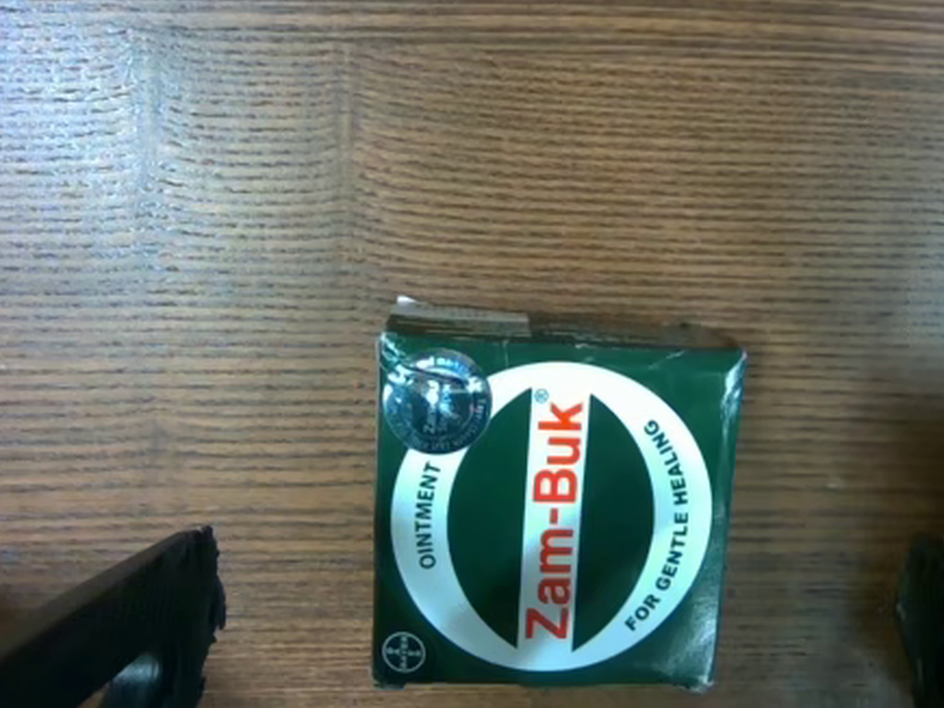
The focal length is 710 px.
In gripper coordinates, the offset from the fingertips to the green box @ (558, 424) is 0.0in to the right, 0.1in up and 1.2in forward.
